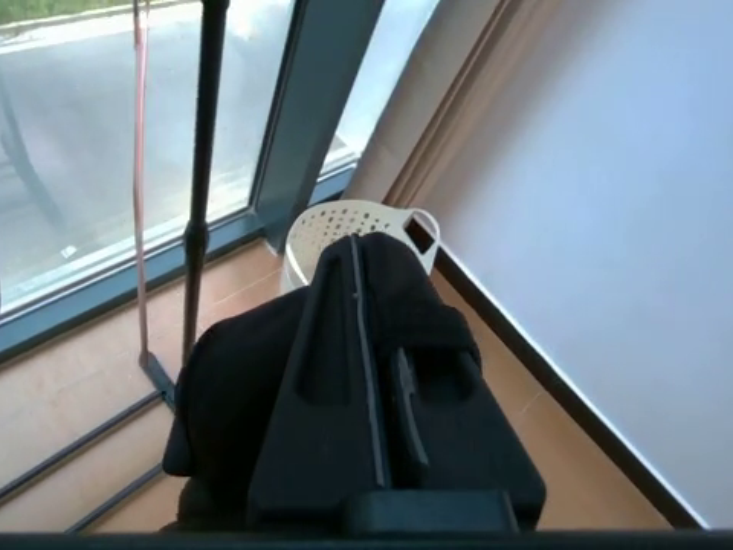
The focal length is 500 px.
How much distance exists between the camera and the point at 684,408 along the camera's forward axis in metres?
1.41

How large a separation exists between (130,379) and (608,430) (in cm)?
141.7

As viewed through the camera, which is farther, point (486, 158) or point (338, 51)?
point (486, 158)

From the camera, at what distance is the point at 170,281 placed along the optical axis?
1.47 m

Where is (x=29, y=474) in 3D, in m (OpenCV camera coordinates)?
(-0.774, 0.459, 1.082)

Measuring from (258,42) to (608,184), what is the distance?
0.94 m

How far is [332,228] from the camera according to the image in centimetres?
154.0

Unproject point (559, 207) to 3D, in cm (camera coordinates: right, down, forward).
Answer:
(53.4, -19.0, 143.2)

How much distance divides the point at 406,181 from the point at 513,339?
0.67 metres

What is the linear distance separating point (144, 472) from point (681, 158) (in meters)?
1.45

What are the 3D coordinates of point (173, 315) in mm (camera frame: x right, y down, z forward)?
(-560, 117, 1403)

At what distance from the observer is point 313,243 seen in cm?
155.7

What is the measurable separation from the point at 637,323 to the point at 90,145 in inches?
57.42

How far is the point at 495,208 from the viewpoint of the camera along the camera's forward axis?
158.1 centimetres

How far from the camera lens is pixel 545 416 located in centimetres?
162.0

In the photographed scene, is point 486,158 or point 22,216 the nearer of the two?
point 22,216

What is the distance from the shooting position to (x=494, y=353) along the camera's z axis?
1703 millimetres

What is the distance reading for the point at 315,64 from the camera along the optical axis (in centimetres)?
116.9

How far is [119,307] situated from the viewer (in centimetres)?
136.3

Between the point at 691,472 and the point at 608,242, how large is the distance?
0.71 meters
